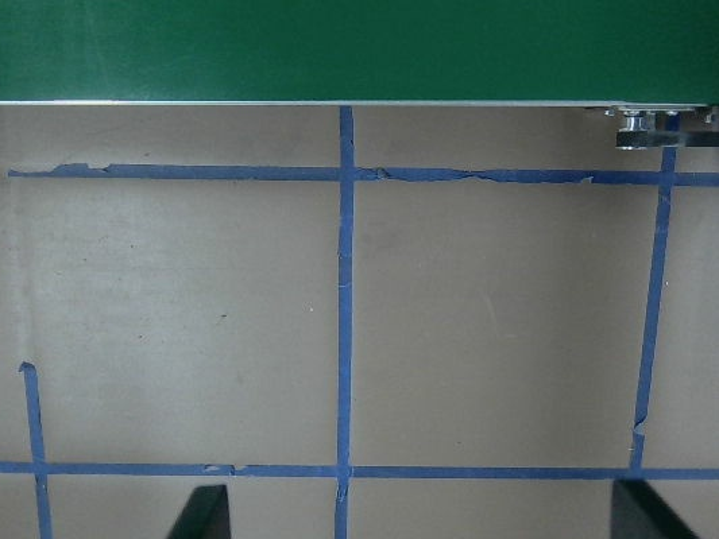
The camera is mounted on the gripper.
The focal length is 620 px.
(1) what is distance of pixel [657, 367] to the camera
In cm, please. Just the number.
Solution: 48.2
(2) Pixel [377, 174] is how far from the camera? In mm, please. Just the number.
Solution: 455
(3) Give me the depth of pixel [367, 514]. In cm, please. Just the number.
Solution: 51.0
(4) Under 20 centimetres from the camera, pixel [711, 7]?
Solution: No
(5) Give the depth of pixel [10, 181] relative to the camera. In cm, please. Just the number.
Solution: 46.2
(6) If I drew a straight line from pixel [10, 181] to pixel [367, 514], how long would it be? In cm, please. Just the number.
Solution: 37.6
